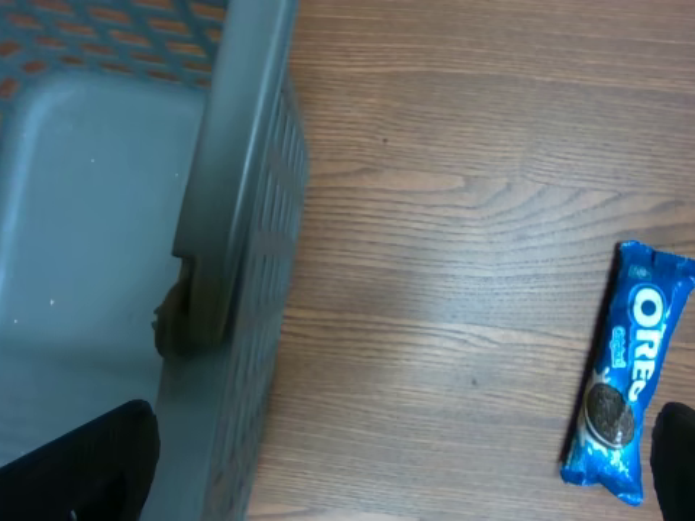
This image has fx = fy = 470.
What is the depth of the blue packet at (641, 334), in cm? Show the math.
Physical size ≈ 18.6 cm
Endpoints: (600, 482), (664, 253)
Apparent size = √((664 - 600)² + (482 - 253)²) = 238 px
Distance = focal length · physical size / apparent size = 470 · 18.6 / 238 = 36.7 cm
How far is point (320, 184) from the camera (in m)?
0.395
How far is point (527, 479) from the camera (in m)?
0.392
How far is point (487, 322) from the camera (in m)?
0.395
